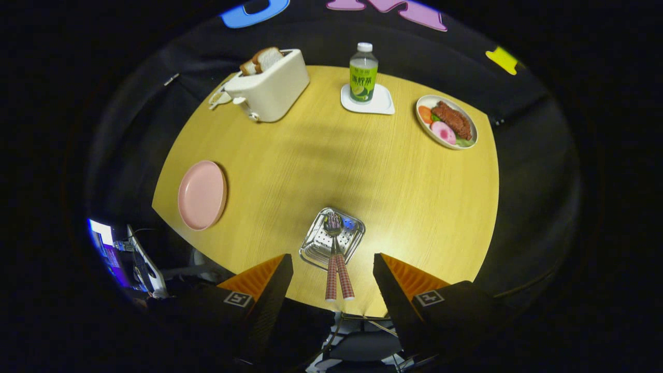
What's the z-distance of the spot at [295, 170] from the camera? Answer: Approximately 36 centimeters.
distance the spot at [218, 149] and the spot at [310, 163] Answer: That's roughly 31 centimeters.
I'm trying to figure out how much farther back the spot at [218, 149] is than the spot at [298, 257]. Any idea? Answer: The spot at [218, 149] sits 9 centimeters further back.
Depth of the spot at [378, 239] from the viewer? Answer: About 31 centimeters.
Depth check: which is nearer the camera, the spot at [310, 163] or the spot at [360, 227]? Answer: The spot at [360, 227], it seems.
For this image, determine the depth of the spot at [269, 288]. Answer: Roughly 9 centimeters from the viewpoint.
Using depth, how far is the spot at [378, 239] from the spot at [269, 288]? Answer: About 26 centimeters.
